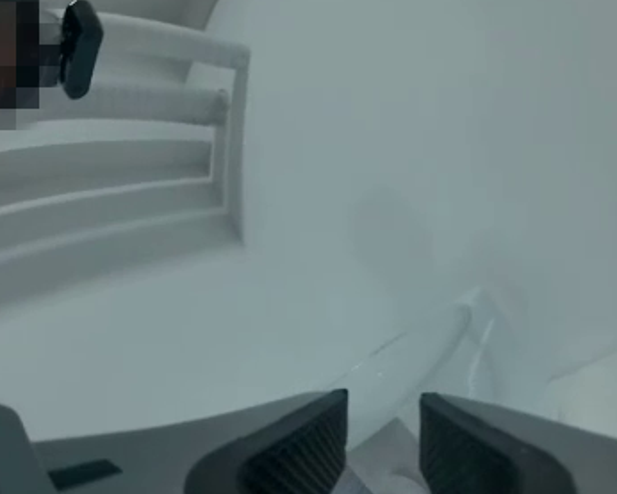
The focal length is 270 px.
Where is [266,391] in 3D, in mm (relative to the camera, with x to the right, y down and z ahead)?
(-135, 410, 736)

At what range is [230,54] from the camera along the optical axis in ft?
2.70

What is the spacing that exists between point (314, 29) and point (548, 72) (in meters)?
0.60

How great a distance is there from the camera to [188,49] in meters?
0.74

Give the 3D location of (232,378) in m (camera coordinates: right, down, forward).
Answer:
(-0.225, 0.363, 0.726)

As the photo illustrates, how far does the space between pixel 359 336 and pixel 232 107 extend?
0.91m

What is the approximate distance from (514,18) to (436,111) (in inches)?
8.99

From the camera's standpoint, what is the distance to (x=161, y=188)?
3.446 ft

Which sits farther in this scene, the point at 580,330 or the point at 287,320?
the point at 287,320

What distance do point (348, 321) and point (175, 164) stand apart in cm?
95.5

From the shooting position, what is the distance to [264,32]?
794 millimetres

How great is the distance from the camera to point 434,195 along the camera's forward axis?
47.3 cm

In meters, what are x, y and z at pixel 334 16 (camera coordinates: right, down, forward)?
(0.032, -0.590, 0.581)

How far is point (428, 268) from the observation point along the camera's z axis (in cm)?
50.5

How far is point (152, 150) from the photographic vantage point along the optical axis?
40.00 inches

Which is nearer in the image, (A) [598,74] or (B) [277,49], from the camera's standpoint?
(A) [598,74]

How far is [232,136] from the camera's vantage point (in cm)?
99.8

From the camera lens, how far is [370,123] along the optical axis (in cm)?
55.6

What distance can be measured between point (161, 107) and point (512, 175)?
1.05m

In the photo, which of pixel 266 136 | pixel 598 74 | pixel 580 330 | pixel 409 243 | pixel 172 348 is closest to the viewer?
pixel 598 74

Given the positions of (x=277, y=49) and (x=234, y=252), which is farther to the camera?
(x=234, y=252)

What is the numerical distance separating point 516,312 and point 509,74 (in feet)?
1.42

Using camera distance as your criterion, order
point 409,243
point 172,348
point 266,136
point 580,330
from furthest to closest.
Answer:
1. point 266,136
2. point 172,348
3. point 409,243
4. point 580,330
